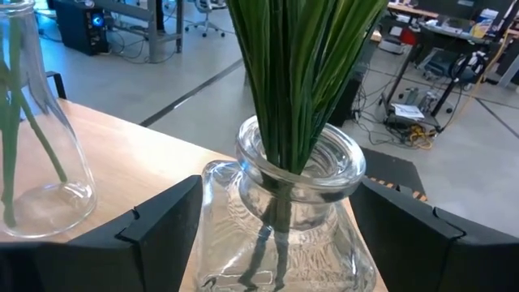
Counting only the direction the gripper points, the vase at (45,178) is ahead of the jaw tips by 0.057 m.
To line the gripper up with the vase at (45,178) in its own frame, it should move 0.151 m to the left and 0.026 m down.
